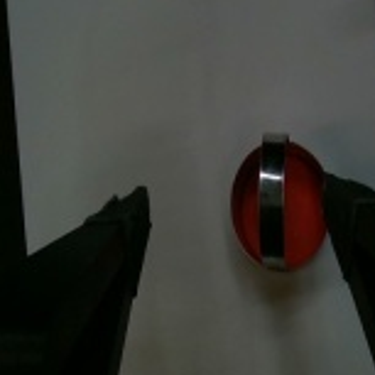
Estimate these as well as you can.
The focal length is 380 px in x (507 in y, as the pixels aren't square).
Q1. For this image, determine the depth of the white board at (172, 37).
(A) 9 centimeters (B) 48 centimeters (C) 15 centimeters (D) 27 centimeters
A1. D

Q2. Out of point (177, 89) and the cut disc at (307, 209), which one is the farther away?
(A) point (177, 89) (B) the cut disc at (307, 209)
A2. A

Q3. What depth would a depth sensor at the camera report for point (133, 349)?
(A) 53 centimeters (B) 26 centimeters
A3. B

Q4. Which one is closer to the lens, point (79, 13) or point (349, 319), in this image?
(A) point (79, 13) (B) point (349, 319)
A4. B

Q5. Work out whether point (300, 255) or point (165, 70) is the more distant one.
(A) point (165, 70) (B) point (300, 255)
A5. A

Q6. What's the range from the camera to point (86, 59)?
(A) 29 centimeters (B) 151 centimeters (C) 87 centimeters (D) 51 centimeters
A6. A

